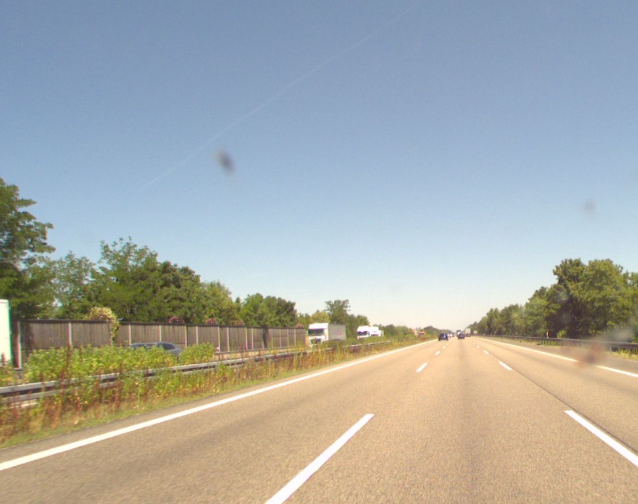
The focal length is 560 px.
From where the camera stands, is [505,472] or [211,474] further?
[211,474]

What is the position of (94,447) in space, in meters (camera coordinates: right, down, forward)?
(-3.07, 2.79, 8.69)

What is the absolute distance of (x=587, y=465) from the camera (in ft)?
18.0

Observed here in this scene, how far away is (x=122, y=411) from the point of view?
41.9 feet

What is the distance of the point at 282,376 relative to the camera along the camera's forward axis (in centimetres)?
2149

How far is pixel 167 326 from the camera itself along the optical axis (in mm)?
58465

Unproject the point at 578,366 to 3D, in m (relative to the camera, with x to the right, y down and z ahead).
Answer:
(10.87, 4.67, 21.51)

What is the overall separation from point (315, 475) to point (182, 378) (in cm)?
1046

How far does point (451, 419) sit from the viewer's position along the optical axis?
30.8ft

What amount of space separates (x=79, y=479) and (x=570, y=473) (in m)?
5.36

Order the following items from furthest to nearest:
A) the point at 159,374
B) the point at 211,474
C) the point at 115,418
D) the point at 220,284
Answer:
the point at 220,284 > the point at 159,374 > the point at 115,418 > the point at 211,474

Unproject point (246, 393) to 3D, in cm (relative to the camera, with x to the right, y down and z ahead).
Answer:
(-182, 380, 1568)

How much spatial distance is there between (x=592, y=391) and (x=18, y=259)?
128ft

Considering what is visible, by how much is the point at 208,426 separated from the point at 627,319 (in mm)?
39225

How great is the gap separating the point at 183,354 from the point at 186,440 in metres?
10.2

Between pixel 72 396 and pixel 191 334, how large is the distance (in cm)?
5377

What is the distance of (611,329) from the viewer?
4138cm

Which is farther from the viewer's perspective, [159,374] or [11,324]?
[11,324]

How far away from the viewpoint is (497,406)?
35.0ft

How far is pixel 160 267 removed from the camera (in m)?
64.7

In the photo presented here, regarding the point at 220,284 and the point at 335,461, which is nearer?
the point at 335,461

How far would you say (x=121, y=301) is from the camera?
58.8 m

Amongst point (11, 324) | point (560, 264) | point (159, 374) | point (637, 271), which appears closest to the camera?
point (159, 374)
